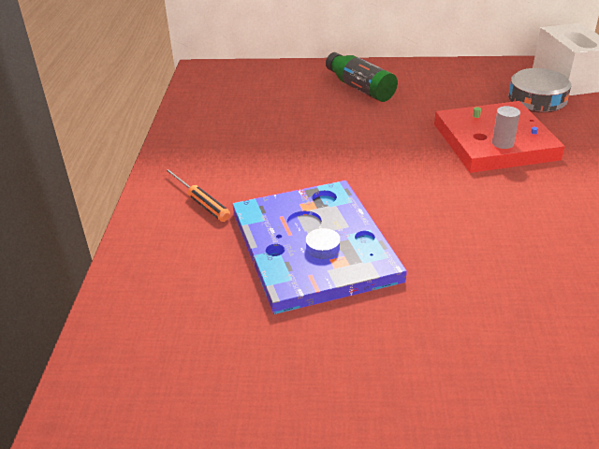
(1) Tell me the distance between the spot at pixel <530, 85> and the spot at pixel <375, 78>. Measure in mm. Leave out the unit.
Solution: 223
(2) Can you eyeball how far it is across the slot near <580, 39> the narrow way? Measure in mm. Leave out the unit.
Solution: 30
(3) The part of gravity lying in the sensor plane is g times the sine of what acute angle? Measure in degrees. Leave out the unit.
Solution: 52
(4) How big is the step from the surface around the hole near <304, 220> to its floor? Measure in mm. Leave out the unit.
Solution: 5
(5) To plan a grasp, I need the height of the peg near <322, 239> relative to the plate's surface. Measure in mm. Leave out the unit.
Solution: 12
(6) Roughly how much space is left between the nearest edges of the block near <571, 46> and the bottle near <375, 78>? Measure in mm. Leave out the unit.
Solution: 246
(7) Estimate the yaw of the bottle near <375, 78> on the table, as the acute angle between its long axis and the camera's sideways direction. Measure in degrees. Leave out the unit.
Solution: 53
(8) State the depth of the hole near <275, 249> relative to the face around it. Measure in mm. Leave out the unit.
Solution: 15
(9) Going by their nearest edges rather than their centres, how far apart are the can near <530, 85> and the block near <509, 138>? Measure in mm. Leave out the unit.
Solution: 15
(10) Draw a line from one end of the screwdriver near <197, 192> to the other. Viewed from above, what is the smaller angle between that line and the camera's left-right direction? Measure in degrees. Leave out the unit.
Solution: 50
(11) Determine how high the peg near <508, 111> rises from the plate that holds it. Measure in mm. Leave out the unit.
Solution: 46
